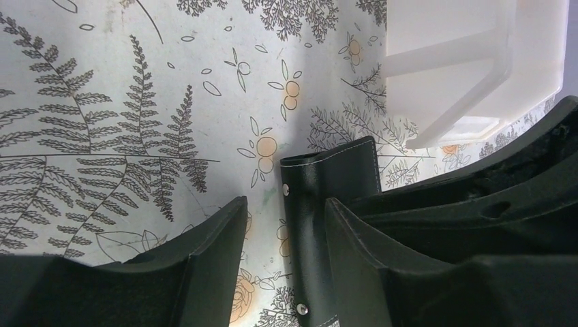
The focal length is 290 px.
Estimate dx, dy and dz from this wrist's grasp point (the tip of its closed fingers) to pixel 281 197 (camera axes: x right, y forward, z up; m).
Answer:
(-0.003, 0.018, 0.001)

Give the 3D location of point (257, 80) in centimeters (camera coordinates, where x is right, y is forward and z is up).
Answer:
(-1.7, 15.1, 4.5)

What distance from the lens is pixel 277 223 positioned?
6.56 inches

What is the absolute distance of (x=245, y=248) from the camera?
155 mm

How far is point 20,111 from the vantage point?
9.8cm

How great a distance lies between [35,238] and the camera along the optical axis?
103 mm

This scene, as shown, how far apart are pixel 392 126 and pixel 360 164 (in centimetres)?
6.7

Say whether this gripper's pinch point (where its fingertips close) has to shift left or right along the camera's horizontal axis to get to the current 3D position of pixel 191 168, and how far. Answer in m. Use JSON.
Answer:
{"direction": "left", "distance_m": 0.043}

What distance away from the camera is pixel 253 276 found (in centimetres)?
16.0

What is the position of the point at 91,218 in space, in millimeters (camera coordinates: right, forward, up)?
(-77, 112, -20)

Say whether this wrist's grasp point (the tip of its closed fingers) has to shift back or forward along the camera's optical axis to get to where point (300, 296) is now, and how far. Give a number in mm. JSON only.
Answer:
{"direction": "forward", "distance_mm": 22}

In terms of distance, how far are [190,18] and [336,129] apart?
104mm

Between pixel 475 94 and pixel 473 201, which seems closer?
pixel 473 201

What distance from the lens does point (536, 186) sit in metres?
0.096

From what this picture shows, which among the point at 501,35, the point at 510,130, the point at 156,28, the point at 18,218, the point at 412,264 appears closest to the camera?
the point at 412,264

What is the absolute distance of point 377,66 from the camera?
0.209m

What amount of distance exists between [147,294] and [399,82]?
200 mm

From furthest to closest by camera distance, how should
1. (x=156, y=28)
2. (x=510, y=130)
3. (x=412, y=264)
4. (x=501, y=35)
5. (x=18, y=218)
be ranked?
1. (x=510, y=130)
2. (x=501, y=35)
3. (x=156, y=28)
4. (x=18, y=218)
5. (x=412, y=264)

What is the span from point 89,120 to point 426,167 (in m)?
0.250

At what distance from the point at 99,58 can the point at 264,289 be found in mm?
136

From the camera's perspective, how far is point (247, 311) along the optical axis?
159 mm

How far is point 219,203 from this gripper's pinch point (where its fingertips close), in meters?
0.033

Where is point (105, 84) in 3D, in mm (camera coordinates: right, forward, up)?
(-71, 112, 32)

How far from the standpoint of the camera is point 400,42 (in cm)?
20.0

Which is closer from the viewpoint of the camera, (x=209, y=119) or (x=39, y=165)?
(x=39, y=165)

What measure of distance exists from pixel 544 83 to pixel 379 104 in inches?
5.10

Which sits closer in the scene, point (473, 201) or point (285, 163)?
point (473, 201)
